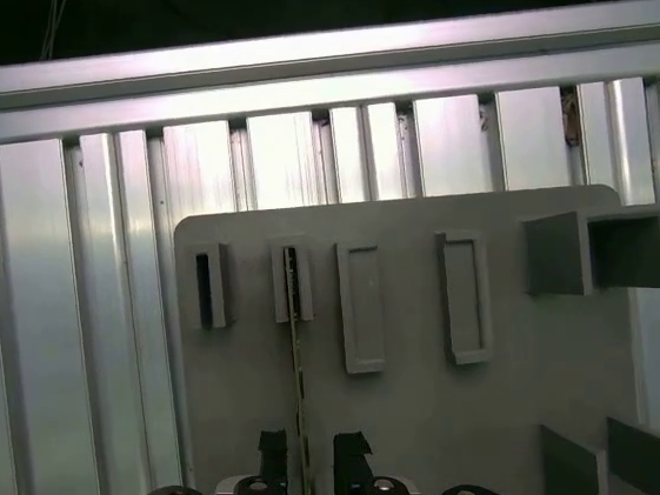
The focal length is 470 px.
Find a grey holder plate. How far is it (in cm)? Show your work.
Location: (433, 355)
Endpoints: (184, 375), (632, 360)
Size in pixels = √((632 − 184)² + (375 − 360)²) = 448 px
Actual size ≈ 20.7 cm
Distance from the camera = focal length × actual size / size in pixels = 470 × 20.7 / 448 = 21.7 cm
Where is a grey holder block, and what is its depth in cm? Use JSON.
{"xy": [580, 249], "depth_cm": 17.5}
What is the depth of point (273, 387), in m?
0.212
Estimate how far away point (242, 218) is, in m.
0.212
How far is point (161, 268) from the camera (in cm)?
22.2
